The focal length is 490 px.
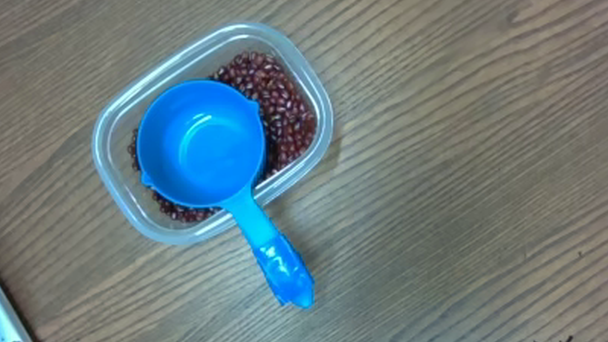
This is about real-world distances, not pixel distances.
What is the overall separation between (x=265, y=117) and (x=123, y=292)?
192 mm

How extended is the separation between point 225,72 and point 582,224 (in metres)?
0.306

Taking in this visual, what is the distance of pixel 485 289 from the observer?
39.3 cm

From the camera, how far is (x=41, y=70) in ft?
1.393

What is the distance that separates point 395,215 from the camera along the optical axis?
1.315 ft

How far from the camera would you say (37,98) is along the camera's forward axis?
0.423 metres

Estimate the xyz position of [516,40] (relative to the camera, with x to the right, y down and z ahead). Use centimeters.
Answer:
(17.2, -10.6, 40.5)

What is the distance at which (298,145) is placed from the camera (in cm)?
35.9

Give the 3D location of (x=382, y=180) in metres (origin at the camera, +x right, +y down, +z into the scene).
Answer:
(0.064, 0.008, 0.403)

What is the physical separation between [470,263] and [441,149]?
0.095 metres

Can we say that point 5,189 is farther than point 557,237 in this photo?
Yes

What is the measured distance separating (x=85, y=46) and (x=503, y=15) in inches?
13.76

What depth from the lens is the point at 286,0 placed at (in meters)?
0.417

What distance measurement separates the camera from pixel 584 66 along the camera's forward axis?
0.400 m

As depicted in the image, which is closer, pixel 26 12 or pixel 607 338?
pixel 607 338

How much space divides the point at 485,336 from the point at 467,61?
0.223 meters

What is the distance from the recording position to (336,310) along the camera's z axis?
0.398m

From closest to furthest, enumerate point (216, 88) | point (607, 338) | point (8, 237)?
point (216, 88)
point (607, 338)
point (8, 237)

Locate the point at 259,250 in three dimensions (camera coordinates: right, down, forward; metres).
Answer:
(-0.030, 0.052, 0.323)

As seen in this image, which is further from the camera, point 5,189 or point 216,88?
point 5,189

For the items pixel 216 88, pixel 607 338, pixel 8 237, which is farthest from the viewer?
pixel 8 237

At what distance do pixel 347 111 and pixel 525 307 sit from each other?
21.4cm

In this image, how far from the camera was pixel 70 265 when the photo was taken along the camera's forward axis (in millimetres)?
413
